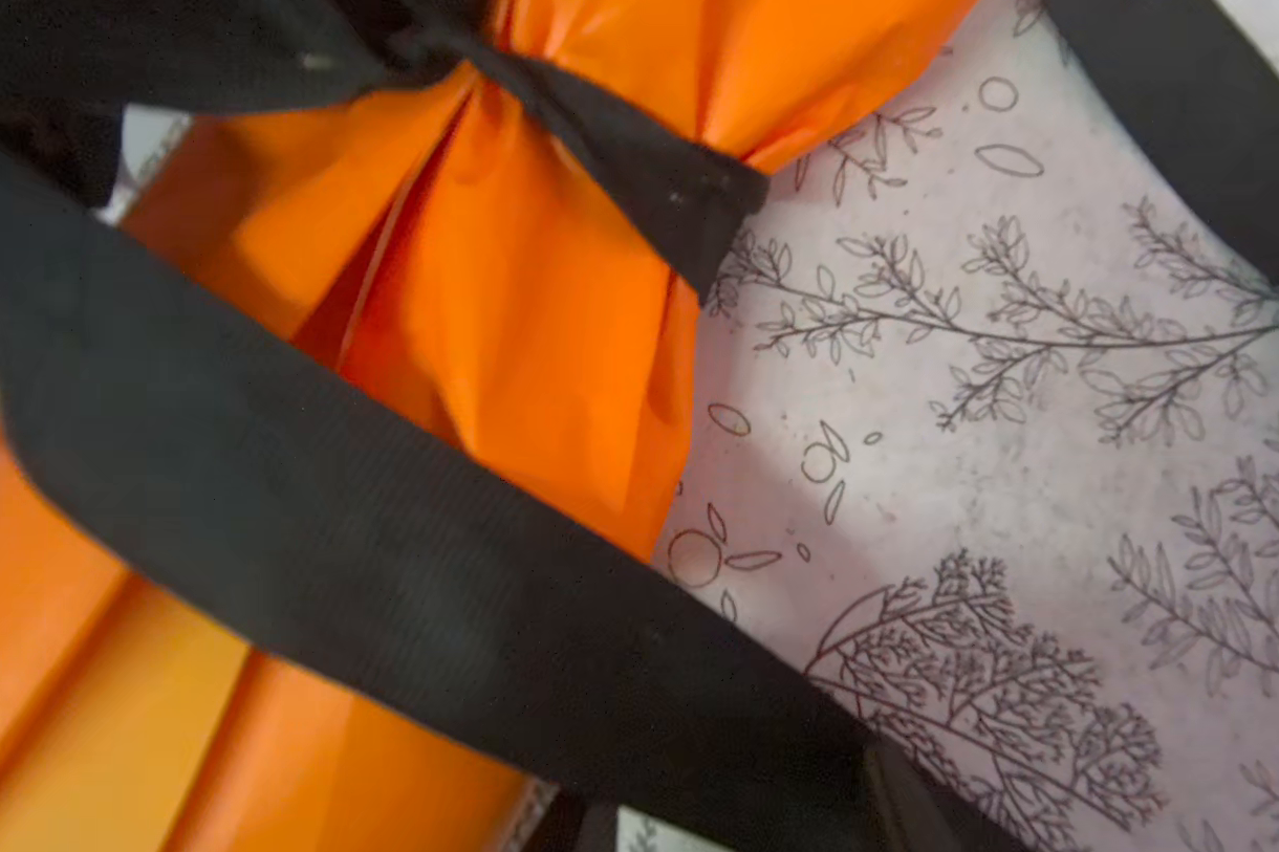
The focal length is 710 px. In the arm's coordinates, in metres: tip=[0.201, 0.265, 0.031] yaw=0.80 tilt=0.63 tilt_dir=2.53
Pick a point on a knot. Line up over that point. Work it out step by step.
Knot: pixel (442, 47)
Where the gripper would land: (744, 744)
Offset right in the image ~ -0.029 m
Offset up in the image ~ 0.085 m
Image right, in the arm's axes = (cos(yaw), sin(yaw)) = (cos(0.80), sin(0.80)) = (0.697, 0.717)
Image up, in the arm's axes = (-sin(yaw), cos(yaw)) = (-0.717, 0.697)
Move = offset right * image right + offset up * image up = -0.029 * (0.697, 0.717) + 0.085 * (-0.717, 0.697) = (-0.081, 0.038) m
Goal = tip + move = (0.201, 0.265) + (-0.081, 0.038) = (0.120, 0.303) m
Length of the move = sqrt((-0.081)**2 + 0.038**2) = 0.089 m
Lined up before moving (within 0.02 m)? 0.089 >= 0.02, so no
